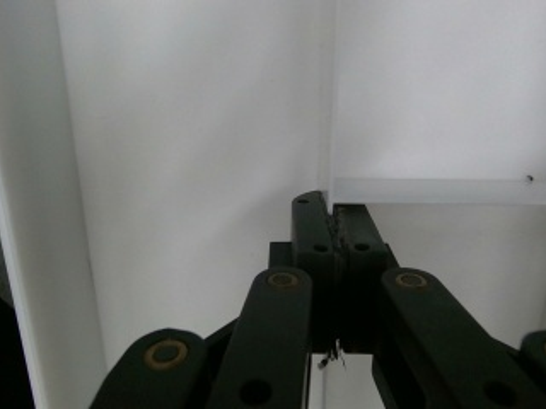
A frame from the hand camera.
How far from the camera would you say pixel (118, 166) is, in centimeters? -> 16.6 centimeters
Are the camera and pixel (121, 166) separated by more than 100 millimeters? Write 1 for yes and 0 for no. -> 1
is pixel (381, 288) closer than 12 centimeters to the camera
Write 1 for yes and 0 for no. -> 1
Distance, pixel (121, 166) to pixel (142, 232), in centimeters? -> 3.1 centimeters
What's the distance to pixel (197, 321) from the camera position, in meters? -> 0.186 meters
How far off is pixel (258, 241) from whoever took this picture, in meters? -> 0.172 meters
